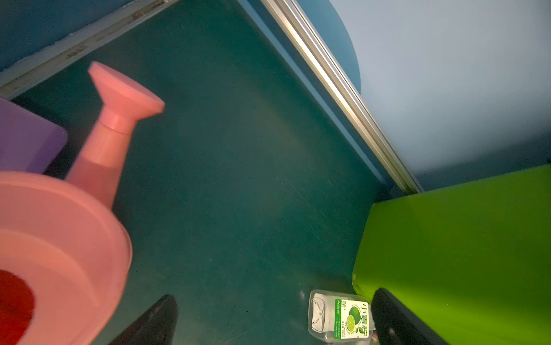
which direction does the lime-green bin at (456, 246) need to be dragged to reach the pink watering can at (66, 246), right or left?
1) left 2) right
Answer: 1
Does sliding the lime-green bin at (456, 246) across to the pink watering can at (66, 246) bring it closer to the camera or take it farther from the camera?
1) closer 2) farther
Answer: 1
